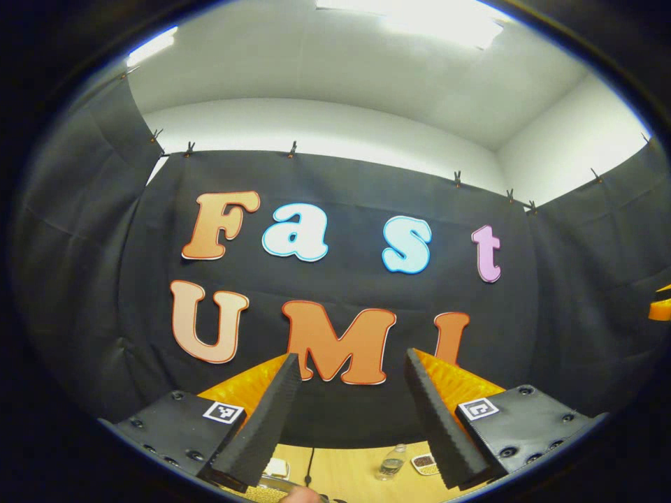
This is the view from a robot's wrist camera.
From this vantage point, how far off is the spot at pixel column 239, row 340? 537mm
From this vantage point, how far off is the spot at pixel column 277, row 310? 591mm
From this vantage point, how far off is the spot at pixel column 212, row 279? 609mm
From this vantage point, how far off is the spot at pixel column 472, row 136? 1567mm
From this vantage point, how far off is the spot at pixel column 412, row 122? 1659mm
From this vantage point, how far off is the spot at pixel column 415, row 147? 1571mm
How far off is the spot at pixel column 362, row 385 from whoever took this picture? 498mm
